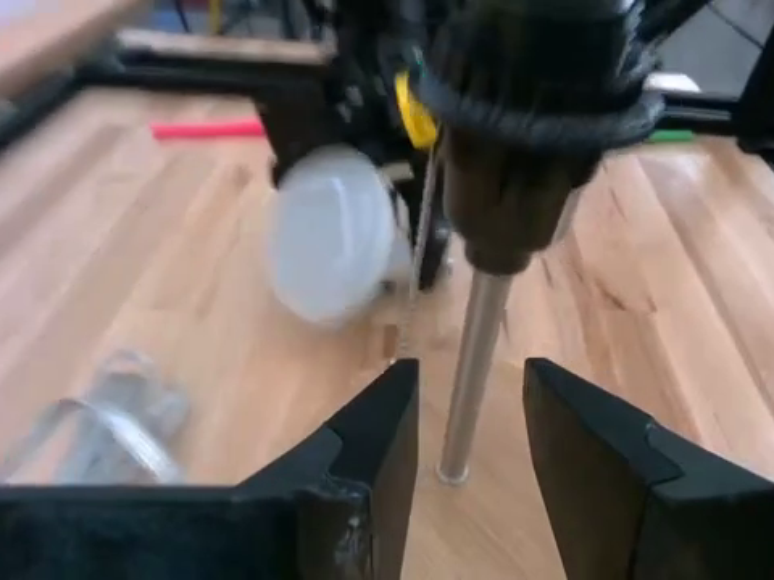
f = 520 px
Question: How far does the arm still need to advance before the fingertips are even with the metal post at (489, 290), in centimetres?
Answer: Roughly 6.6 centimetres.

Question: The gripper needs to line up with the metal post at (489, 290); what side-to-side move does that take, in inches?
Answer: 0.4 inches to the right or so.

